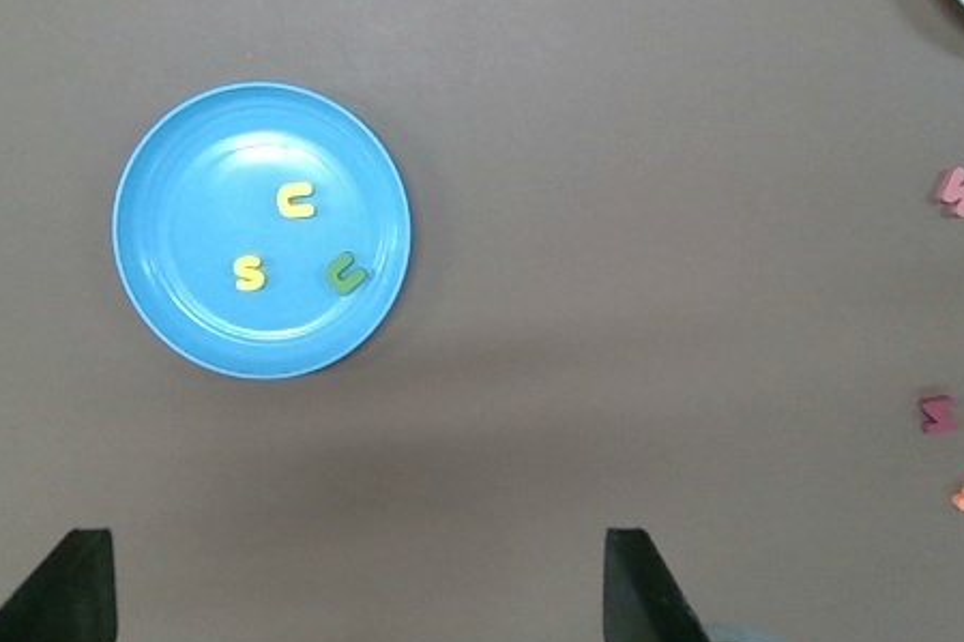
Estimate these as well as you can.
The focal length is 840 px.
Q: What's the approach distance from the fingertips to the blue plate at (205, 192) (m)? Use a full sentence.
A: In the pointing direction, the distance still to close between the jaws and the blue plate at (205, 192) is 0.409 meters.
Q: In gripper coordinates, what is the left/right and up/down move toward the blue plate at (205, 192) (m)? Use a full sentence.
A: In the tool frame, pointing the fingers straight at the blue plate at (205, 192) calls for a shift of 0.133 meters left and 0.054 meters up.
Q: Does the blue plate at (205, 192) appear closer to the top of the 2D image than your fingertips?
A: Yes.
